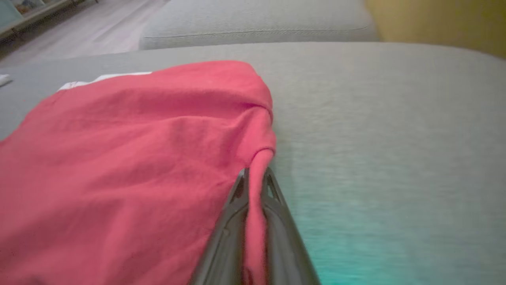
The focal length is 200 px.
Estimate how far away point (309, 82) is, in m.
0.192
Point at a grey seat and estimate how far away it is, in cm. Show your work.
Position in the image: (192, 23)
Endpoints: (147, 25), (370, 17)
Size in pixels = √((370 - 147)² + (25 - 17)²) = 223 px
Physical size ≈ 52.4 cm
Distance = focal length · physical size / size in pixels = 200 · 52.4 / 223 = 47.0 cm
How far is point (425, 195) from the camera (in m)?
0.113
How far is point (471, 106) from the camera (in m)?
0.160
